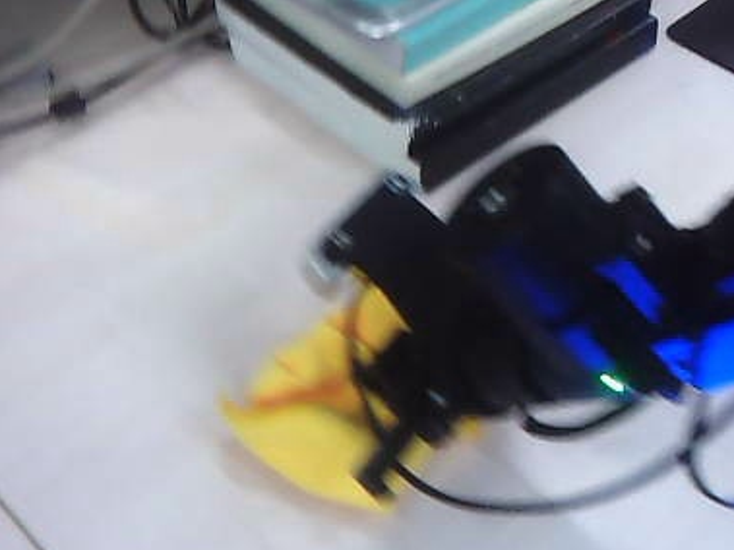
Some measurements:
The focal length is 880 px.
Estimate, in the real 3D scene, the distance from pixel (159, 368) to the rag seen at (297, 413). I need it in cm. 10.0 cm
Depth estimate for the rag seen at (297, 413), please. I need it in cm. 46.7 cm
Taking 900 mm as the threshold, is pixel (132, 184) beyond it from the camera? nope
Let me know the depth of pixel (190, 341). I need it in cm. 53.4 cm
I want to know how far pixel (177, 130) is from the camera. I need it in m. 0.663 m
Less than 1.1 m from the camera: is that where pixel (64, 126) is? yep
